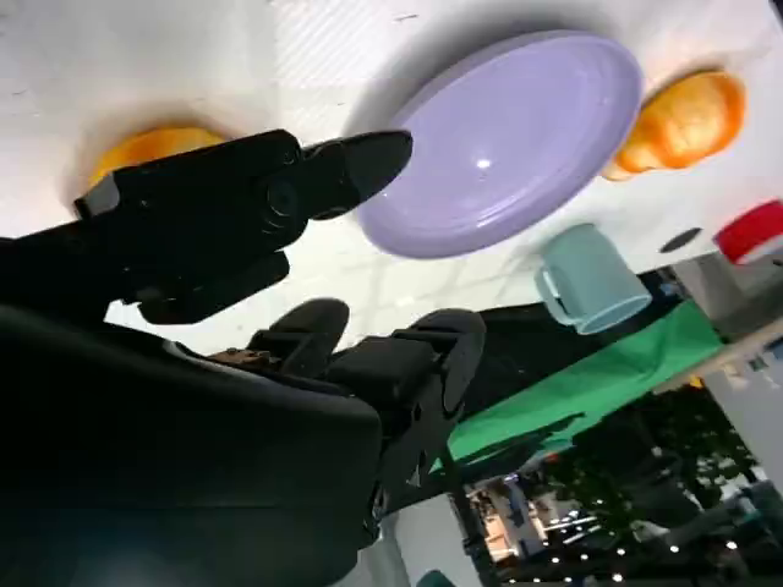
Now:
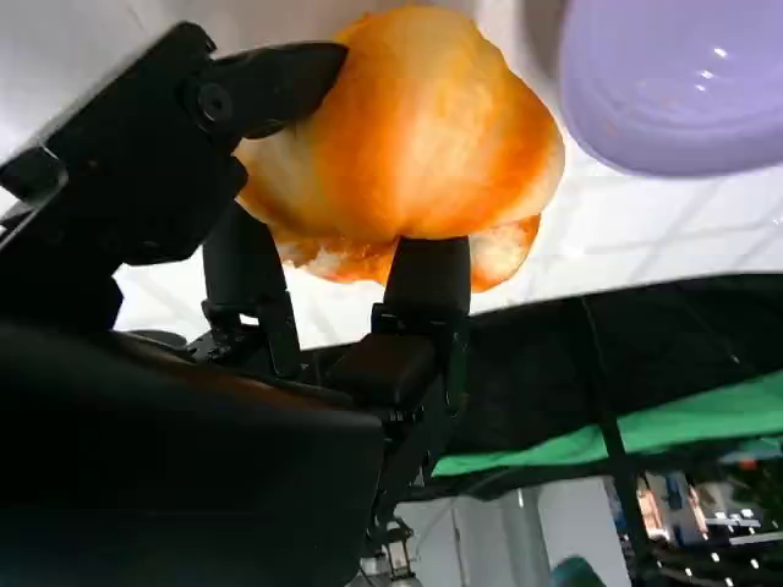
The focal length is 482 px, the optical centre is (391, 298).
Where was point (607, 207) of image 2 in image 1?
[404, 274]
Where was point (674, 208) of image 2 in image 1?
[445, 271]
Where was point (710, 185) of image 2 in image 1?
[461, 257]
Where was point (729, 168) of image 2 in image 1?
[463, 251]
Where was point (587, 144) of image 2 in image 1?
[383, 246]
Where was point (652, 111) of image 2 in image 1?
[417, 224]
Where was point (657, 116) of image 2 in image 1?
[420, 226]
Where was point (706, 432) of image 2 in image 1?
[510, 431]
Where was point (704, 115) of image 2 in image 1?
[444, 223]
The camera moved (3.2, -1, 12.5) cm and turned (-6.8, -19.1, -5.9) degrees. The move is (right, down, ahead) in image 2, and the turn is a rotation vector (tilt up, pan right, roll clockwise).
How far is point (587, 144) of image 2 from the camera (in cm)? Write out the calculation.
Match in image 1: (383, 246)
Lens distortion: small
With the camera's turn undone = (383, 246) rotated by (6.8, 19.1, 5.9) degrees = (560, 190)
Parallax in y = 190 - 144 = 46 px
Pixels from centre = 190 - 298 = -108 px
Depth = (focal length · move down - pixels from centre · move ahead) / parallax = (482 · (-1) - (-108) · 12.5) / 46 = (-482 - (-1350)) / 46 = 868 / 46 = 18.9 cm
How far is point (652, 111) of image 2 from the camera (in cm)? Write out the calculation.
Match in image 1: (417, 224)
Lens distortion: small
With the camera's turn undone = (417, 224) rotated by (6.8, 19.1, 5.9) degrees = (602, 167)
Parallax in y = 167 - 111 = 56 px
Pixels from centre = 167 - 298 = -131 px
Depth = (focal length · move down - pixels from centre · move ahead) / parallax = (482 · (-1) - (-131) · 12.5) / 56 = (-482 - (-1637.5)) / 56 = 1155.5 / 56 = 20.6 cm
